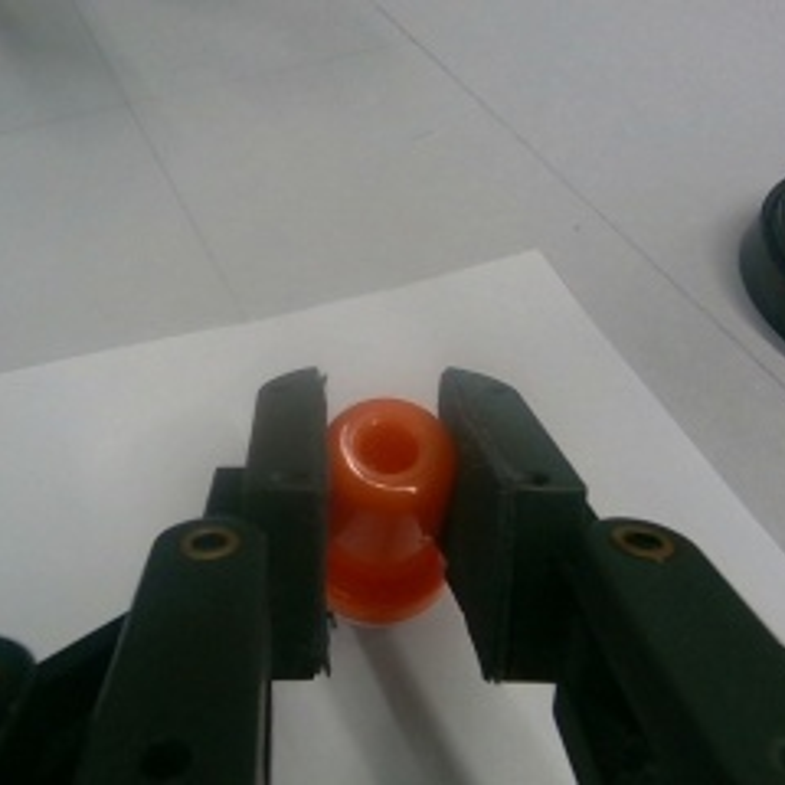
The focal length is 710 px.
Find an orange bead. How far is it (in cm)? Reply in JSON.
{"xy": [390, 446], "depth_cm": 9.0}
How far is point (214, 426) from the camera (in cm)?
13.2
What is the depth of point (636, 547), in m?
0.067
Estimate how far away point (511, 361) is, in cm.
14.3
